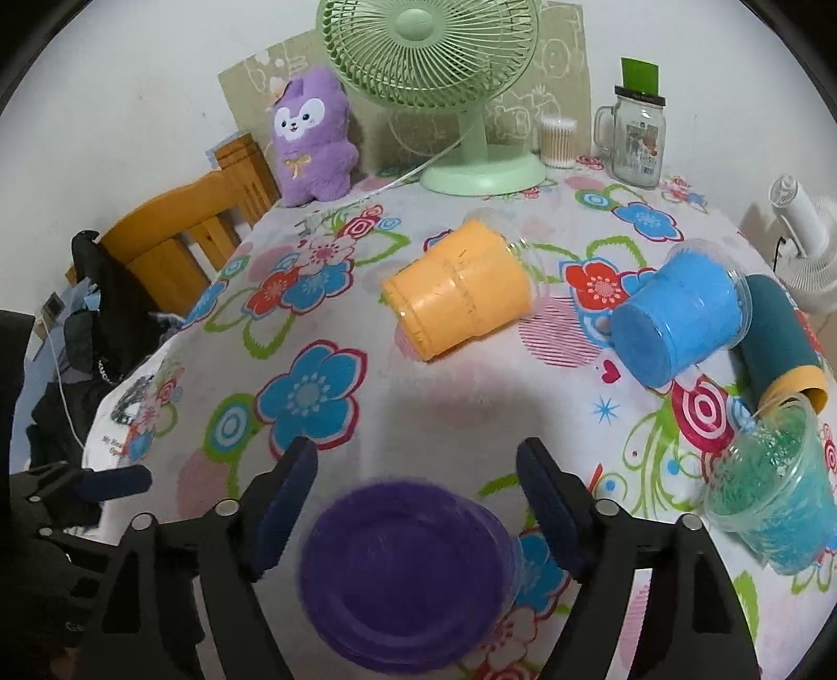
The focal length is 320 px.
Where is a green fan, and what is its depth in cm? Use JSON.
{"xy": [471, 105], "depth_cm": 25.7}
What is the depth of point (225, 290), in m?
0.33
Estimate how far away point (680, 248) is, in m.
0.23
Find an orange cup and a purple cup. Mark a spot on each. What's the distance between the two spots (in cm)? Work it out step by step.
Orange cup: at (461, 298), depth ≈ 16.8 cm
Purple cup: at (408, 576), depth ≈ 6.4 cm
Gap in the image plane ≈ 8.7 cm
Depth gap = 16.8 - 6.4 = 10.4 cm
Straight-line distance = √(gap in the image plane² + depth gap²) = √(8.7² + 10.4²) = 13.6 cm
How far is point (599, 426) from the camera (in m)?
0.15
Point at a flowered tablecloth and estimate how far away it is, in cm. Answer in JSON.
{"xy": [445, 408], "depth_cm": 18.4}
